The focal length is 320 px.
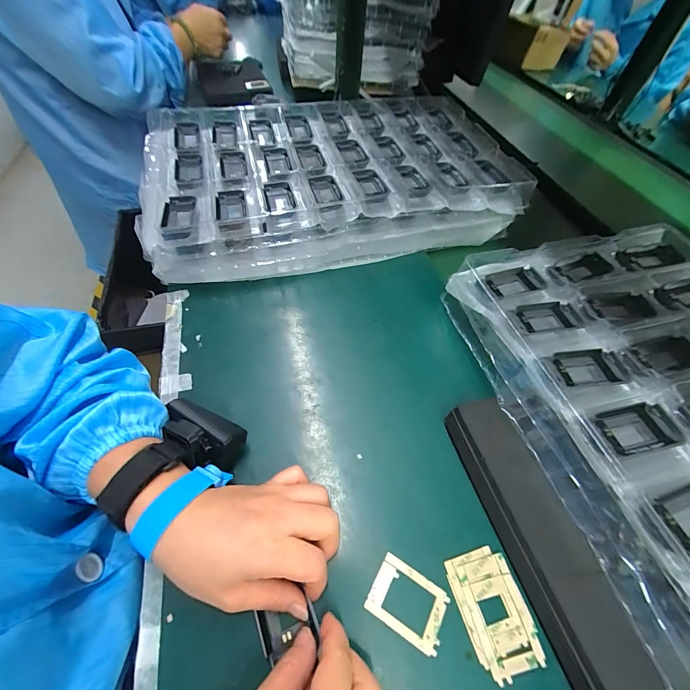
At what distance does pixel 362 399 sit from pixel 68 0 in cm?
59.7

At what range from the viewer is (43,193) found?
117.5cm

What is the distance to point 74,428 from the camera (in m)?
0.222

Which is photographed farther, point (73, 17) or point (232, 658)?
point (73, 17)

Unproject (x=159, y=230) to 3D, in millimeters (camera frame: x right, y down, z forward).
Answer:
(-192, -119, 331)

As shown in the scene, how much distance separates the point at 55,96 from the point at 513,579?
35.75 inches

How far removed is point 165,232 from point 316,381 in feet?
0.732

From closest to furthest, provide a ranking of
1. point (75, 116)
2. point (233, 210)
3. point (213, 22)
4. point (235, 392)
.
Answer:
point (235, 392) < point (233, 210) < point (213, 22) < point (75, 116)

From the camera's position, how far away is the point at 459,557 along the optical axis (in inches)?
10.04

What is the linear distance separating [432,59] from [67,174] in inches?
30.16

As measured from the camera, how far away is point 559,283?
33.4 cm

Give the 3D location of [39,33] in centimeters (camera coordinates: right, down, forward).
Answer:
(-43.1, -43.9, 45.3)

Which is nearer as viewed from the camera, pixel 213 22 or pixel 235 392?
pixel 235 392

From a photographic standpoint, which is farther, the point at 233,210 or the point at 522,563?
the point at 233,210

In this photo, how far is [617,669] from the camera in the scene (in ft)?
0.651

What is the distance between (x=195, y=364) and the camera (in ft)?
1.128

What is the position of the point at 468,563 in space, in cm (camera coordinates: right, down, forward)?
(9.7, 17.2, 25.3)

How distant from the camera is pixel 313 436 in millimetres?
308

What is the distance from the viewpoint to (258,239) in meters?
0.379

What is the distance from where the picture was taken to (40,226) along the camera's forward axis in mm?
1268

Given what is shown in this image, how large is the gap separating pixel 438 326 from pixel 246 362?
23.3cm

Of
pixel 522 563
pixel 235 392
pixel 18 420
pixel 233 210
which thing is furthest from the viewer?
pixel 233 210

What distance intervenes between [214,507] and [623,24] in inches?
52.39
